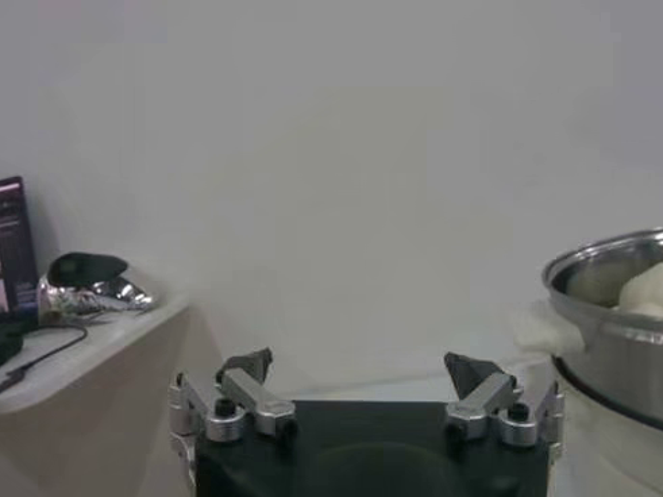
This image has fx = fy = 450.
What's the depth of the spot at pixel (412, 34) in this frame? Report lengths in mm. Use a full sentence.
The distance between the lens and the spot at pixel (412, 34) is 666 mm.

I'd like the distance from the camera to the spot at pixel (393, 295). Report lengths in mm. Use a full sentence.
From where the picture was taken, the spot at pixel (393, 295) is about 726 mm away.

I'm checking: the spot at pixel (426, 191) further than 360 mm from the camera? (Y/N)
Y.

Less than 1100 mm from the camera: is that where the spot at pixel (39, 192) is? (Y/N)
Y.

